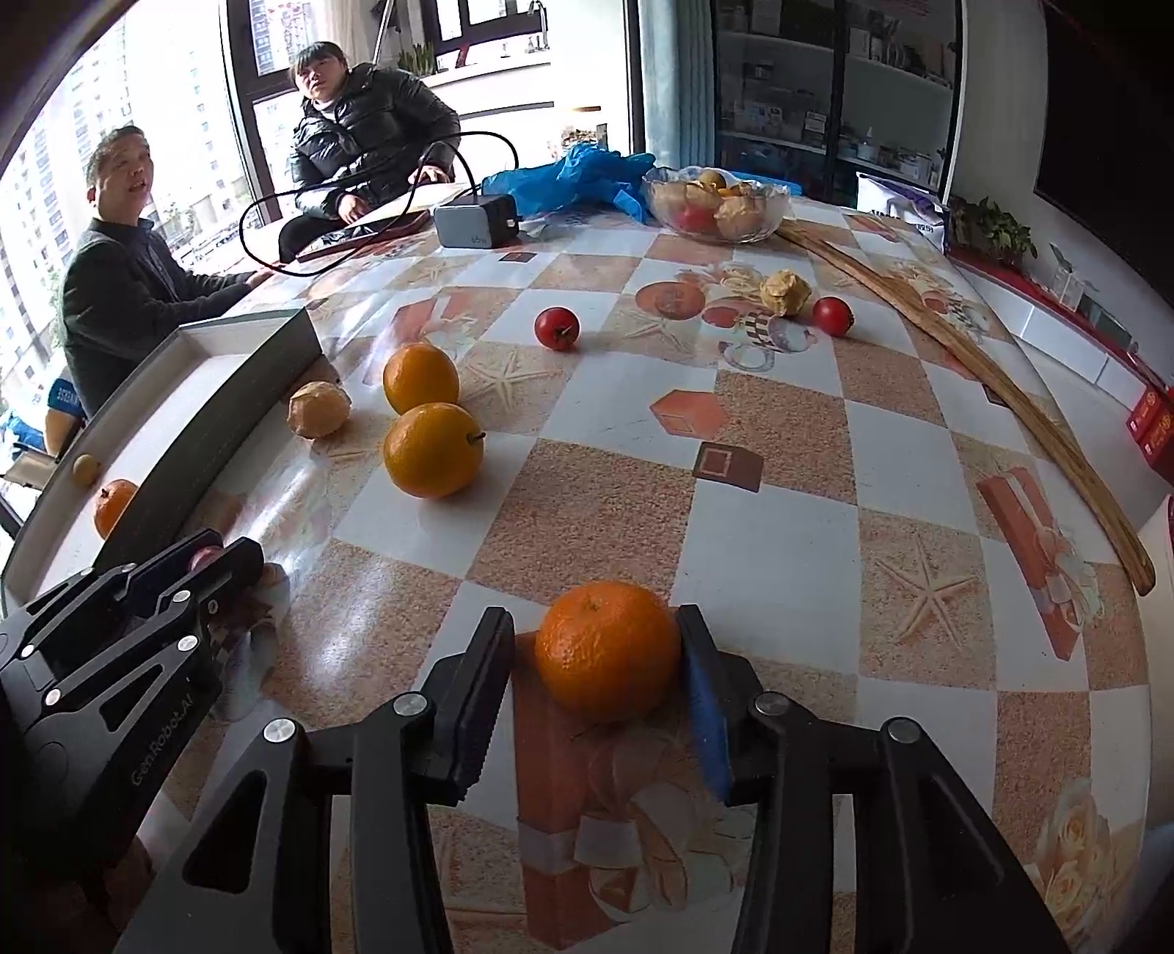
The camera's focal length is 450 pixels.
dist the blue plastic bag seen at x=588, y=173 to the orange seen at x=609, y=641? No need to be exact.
17in.

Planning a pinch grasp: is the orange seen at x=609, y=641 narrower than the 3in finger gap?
Yep.

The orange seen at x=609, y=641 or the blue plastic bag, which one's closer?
The orange.

